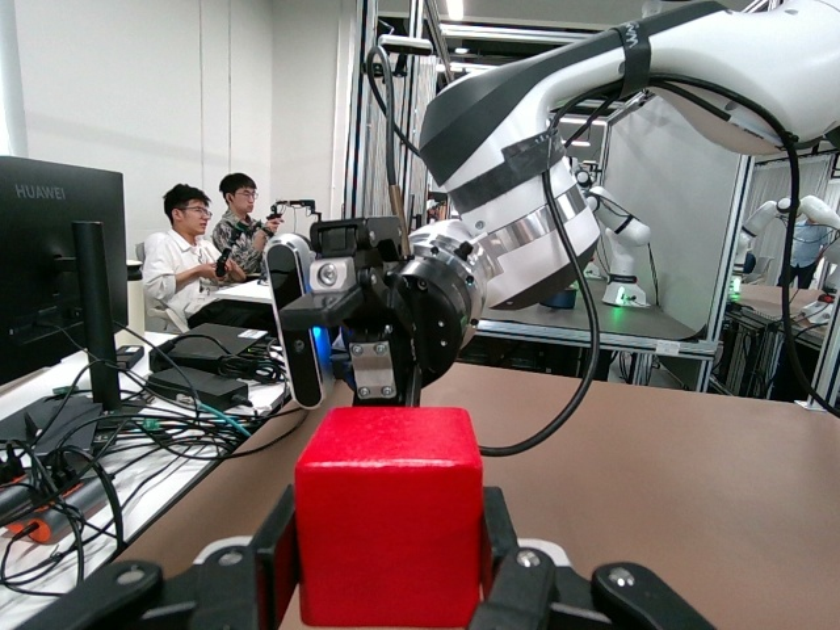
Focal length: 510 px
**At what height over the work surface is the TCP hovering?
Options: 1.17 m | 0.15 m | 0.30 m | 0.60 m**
0.30 m

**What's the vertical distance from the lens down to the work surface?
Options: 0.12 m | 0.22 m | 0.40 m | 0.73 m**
0.40 m

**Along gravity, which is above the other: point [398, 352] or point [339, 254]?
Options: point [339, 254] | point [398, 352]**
point [339, 254]

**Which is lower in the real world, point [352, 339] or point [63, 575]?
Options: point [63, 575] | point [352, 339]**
point [63, 575]

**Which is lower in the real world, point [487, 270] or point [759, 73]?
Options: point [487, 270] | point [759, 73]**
point [487, 270]

